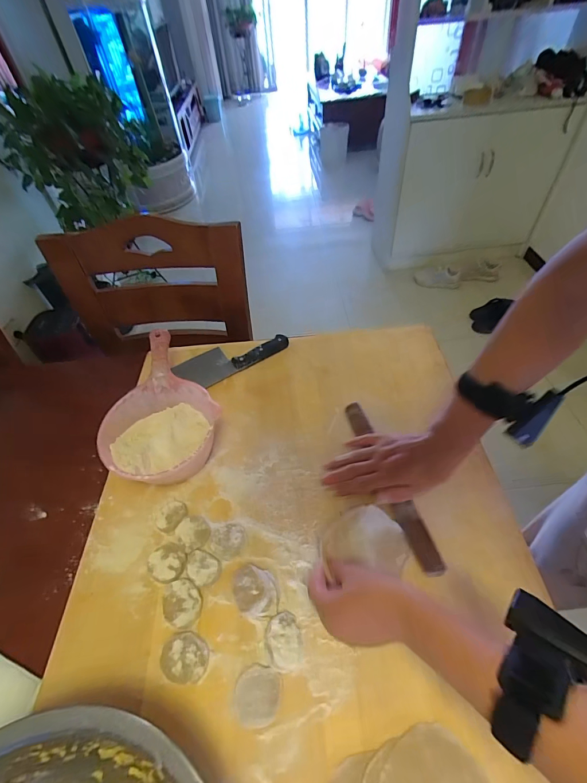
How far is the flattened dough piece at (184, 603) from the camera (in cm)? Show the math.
Edge pixels: (182, 578), (182, 628)
Physical size ≈ 5.7 cm
Apparent size = 628 − 578 = 50 px
Focal length ≈ 350 px
Distance from the camera = focal length × physical size ÷ apparent size = 350 × 5.7 ÷ 50 = 39.9 cm
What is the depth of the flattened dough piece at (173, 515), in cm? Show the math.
Edge pixels: (183, 502), (159, 530)
Physical size ≈ 4.9 cm
Apparent size = √((183 − 159)² + (530 − 502)²) = 37 px
Distance from the camera = focal length × physical size ÷ apparent size = 350 × 4.9 ÷ 37 = 46.4 cm
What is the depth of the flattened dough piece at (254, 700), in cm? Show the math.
Edge pixels: (257, 664), (257, 729)
Physical size ≈ 6.4 cm
Apparent size = 729 − 664 = 65 px
Distance from the camera = focal length × physical size ÷ apparent size = 350 × 6.4 ÷ 65 = 34.5 cm
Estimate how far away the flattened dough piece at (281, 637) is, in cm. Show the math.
Edge pixels: (279, 612), (287, 672)
Physical size ≈ 6.4 cm
Apparent size = √((287 − 279)² + (672 − 612)²) = 61 px
Distance from the camera = focal length × physical size ÷ apparent size = 350 × 6.4 ÷ 61 = 36.7 cm
